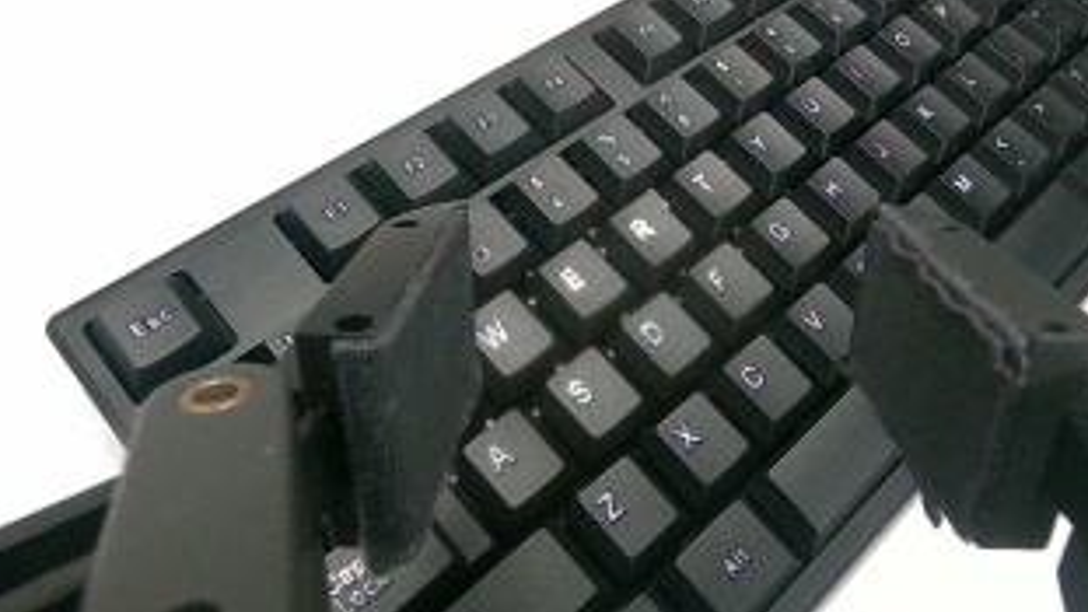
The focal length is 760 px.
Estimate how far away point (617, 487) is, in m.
0.133
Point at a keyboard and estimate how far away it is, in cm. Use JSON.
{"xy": [995, 68], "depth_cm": 19.7}
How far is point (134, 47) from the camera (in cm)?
18.3
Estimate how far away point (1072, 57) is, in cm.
20.7
